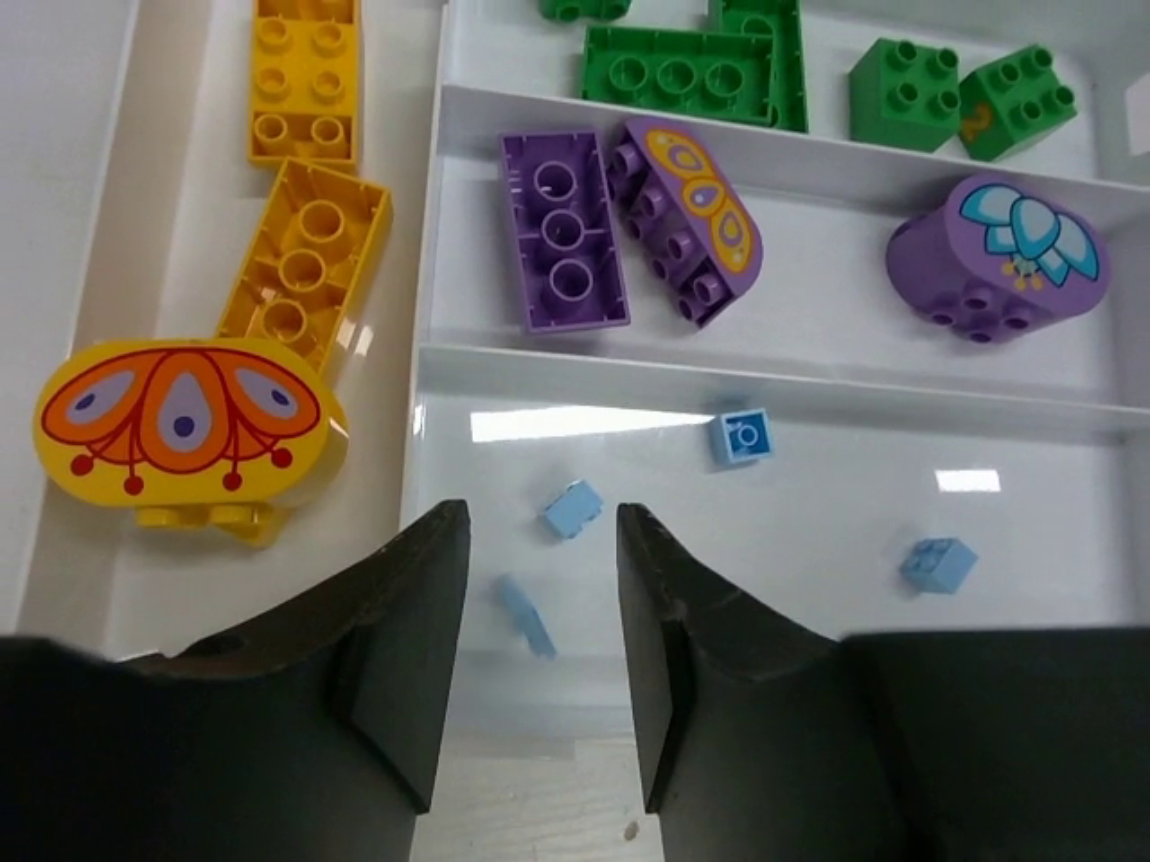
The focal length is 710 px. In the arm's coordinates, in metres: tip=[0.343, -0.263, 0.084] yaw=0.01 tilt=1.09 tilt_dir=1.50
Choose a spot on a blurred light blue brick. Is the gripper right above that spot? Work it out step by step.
Blurred light blue brick: at (525, 616)
Where the gripper would land: (523, 538)
Offset right in the picture ~ 0.001 m
Offset up in the picture ~ -0.024 m
Picture right, in the arm's axes = (cos(yaw), sin(yaw)) = (cos(0.01), sin(0.01)) = (1.000, 0.010)
Picture up, in the arm's axes = (-sin(yaw), cos(yaw)) = (-0.010, 1.000)
Move = offset right * picture right + offset up * picture up = 0.001 * (1.000, 0.010) + (-0.024) * (-0.010, 1.000) = (0.001, -0.024) m
Goal = tip + move = (0.343, -0.263) + (0.001, -0.024) = (0.344, -0.287) m
Distance to move = sqrt(0.001**2 + (-0.024)**2) = 0.024 m
Lined up (within 0.02 m)? 0.024 >= 0.02, so no
